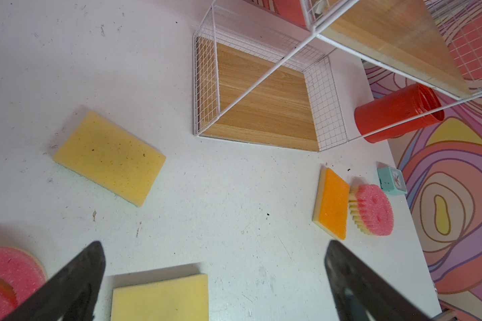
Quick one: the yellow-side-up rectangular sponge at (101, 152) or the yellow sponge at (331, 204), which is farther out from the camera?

yellow sponge

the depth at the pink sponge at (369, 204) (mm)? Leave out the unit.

474

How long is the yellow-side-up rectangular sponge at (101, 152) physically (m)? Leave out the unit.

0.113

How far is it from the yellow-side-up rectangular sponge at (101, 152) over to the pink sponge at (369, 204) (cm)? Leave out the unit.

52.2

